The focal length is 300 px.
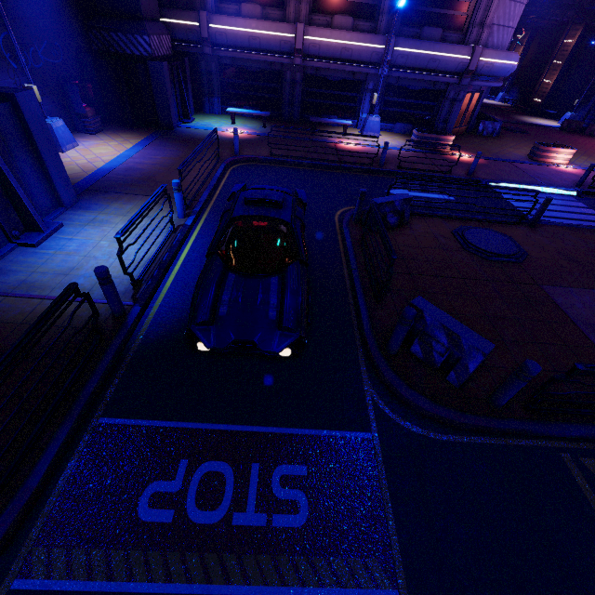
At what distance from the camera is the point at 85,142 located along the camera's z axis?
42.0 feet

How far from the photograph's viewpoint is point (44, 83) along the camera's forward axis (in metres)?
11.9

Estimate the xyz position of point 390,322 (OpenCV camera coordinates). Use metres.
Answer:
(1.96, 0.52, 6.30)

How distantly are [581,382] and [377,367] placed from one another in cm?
295

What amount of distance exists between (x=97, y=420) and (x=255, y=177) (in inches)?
409

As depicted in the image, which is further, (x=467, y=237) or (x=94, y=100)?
(x=94, y=100)

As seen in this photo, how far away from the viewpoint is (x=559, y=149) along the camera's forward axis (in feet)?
55.9

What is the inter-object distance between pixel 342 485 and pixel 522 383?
310 cm

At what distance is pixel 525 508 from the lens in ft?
13.4

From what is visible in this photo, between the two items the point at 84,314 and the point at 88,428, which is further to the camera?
the point at 84,314

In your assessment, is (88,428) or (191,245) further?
(191,245)

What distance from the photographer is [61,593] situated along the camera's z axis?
10.2ft

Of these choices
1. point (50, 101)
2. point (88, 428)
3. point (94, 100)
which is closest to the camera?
point (88, 428)

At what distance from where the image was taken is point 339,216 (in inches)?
404

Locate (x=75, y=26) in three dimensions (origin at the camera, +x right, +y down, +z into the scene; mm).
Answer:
(-9963, -12177, 13367)

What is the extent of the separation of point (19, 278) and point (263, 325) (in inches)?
218

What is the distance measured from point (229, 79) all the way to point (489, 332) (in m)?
20.3

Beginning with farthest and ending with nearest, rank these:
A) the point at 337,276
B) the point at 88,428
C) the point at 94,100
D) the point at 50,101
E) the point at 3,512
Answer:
the point at 94,100, the point at 50,101, the point at 337,276, the point at 88,428, the point at 3,512

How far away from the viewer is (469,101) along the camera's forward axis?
19.7 m

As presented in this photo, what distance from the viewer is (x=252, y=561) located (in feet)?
11.2

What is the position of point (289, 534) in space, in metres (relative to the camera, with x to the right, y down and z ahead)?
(-0.10, 2.90, 3.64)

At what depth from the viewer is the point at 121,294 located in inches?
243

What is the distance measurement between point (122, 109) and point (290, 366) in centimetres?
1682
